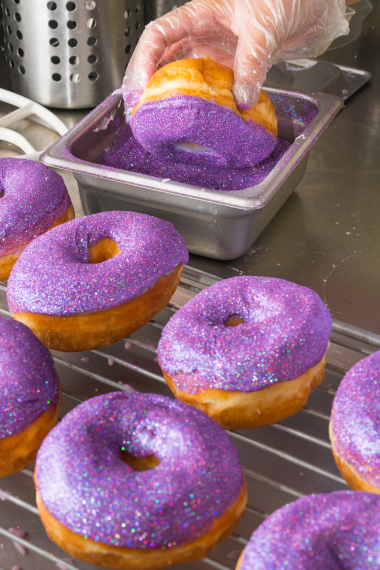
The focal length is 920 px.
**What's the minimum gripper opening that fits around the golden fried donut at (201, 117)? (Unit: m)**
0.092m

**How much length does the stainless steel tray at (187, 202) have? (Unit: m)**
0.168m

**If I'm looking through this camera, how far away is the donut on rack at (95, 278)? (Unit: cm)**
52.5cm

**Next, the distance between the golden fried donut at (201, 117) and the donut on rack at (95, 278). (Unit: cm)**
13.6cm

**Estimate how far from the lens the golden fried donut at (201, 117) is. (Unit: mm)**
588mm

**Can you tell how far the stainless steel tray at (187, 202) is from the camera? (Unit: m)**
0.585m

